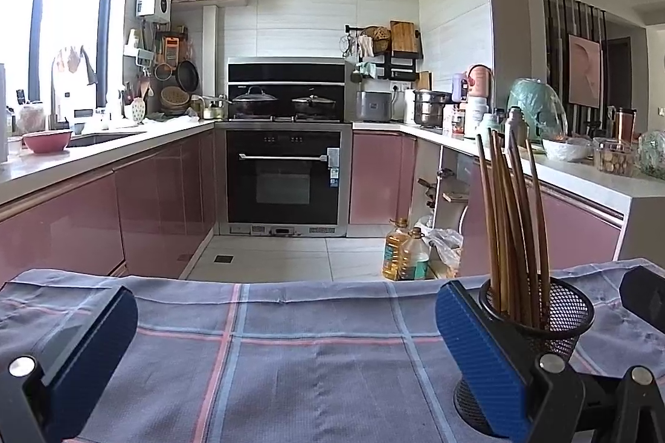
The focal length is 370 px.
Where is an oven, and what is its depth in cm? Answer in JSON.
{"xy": [289, 177], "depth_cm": 247.4}
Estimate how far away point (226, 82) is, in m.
2.81
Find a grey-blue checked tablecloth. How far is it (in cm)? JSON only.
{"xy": [283, 395], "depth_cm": 25.2}
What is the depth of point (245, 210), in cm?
253.8
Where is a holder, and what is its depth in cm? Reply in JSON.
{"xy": [540, 338], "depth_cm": 16.6}
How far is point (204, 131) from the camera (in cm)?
230.1
